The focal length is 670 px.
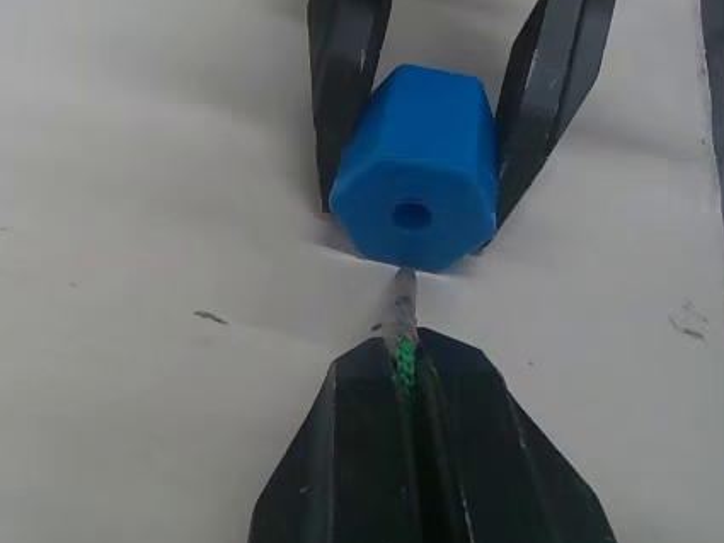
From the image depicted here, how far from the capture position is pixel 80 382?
0.375ft

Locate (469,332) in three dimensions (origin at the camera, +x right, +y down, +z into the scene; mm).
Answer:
(21, 12, 131)

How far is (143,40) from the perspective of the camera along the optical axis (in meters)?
0.177

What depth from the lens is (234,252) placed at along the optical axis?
0.445 feet

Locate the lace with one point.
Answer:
[401, 334]

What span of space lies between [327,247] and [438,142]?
0.033m

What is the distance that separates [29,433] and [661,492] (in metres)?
0.107

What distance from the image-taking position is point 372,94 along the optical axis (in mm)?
139

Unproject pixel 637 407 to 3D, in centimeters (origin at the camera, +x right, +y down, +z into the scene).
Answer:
(5.2, 2.5, 12.6)

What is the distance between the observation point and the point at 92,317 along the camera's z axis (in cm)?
12.3

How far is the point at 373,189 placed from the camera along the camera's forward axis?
12.4 centimetres

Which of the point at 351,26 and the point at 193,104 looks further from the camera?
the point at 193,104

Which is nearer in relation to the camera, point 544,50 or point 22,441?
point 22,441

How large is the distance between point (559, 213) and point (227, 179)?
7.5 centimetres

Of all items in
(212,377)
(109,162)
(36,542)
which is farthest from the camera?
(109,162)

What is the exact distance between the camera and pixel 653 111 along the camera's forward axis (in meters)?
0.183

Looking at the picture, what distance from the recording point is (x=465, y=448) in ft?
0.219

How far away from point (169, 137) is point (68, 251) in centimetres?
3.8
